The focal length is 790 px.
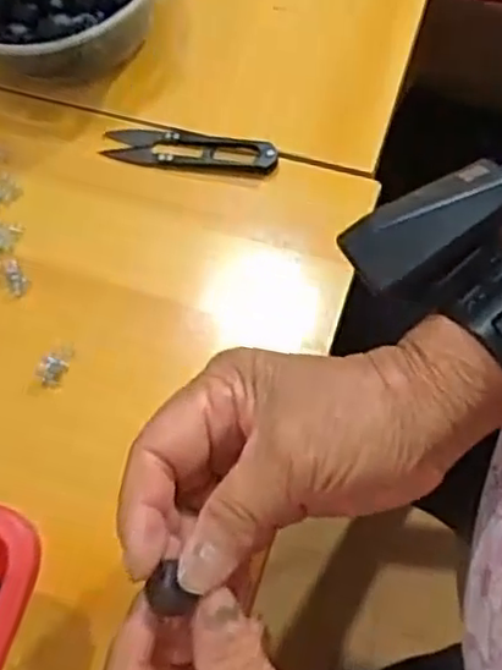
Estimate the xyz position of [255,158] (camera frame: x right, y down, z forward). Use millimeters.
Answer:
(3, -101, 441)

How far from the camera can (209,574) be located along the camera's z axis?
27.4 cm

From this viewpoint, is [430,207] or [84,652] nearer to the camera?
[430,207]

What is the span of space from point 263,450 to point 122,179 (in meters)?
0.23

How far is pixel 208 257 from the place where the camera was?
430 mm

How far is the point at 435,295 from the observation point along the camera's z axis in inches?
11.74

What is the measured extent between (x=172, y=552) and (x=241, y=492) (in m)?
0.04

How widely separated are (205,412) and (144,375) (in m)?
0.12

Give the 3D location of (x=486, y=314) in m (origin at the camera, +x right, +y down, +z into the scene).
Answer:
(0.087, -0.008, 0.289)

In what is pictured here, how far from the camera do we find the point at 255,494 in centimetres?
27.1

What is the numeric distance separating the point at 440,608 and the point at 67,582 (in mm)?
543

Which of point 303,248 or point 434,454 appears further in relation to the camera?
point 303,248

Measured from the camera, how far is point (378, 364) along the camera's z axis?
296mm

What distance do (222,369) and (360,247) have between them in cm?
7.1

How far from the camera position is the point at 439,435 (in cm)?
29.0

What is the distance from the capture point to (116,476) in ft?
1.30

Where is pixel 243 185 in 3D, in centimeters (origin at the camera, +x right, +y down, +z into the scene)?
(-0.4, -8.5, 44.0)

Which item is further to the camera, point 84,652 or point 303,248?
point 303,248

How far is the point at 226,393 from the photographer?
297mm

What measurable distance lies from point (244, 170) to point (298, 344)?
10.6cm

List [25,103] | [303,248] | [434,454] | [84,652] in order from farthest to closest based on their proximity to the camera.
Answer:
[25,103] > [303,248] > [84,652] > [434,454]

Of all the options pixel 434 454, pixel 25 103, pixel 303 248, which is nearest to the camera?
pixel 434 454

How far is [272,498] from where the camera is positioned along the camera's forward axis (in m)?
0.27
